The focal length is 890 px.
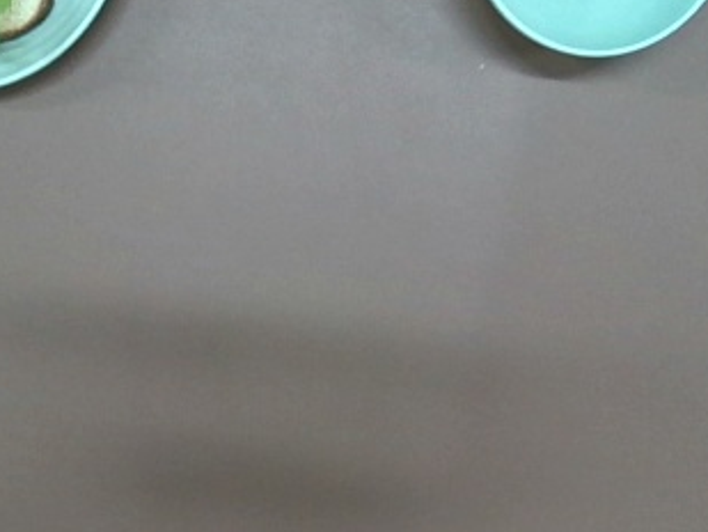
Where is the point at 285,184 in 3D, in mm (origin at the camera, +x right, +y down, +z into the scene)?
(-40, -46, 517)

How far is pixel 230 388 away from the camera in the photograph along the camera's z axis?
52.8 centimetres

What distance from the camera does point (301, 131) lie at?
51.4 cm

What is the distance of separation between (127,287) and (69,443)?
0.104 m

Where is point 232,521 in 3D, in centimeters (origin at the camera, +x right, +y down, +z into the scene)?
(-7.6, 15.9, 53.8)

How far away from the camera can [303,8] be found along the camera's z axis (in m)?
0.507

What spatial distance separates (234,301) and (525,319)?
0.173 meters

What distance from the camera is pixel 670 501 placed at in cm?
55.2

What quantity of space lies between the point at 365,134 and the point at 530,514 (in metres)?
0.254

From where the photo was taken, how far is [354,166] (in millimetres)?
518

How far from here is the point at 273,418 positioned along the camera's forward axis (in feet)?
1.745

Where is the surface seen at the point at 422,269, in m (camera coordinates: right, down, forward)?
(0.040, 0.003, 0.527)

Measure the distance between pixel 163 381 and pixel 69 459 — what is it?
78 mm

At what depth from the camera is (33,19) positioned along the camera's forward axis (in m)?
0.482

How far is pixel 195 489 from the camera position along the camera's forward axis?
0.535 m

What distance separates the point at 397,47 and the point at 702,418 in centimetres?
28.9

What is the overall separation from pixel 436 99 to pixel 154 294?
0.197 metres

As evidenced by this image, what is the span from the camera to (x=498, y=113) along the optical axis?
1.706 ft
